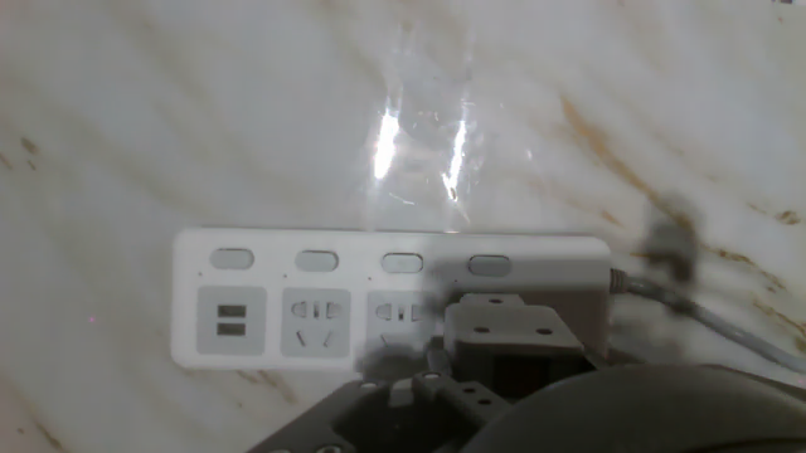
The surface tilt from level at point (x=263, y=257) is 1 degree.
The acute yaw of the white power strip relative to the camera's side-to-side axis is 0 degrees.
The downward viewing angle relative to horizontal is 85 degrees.
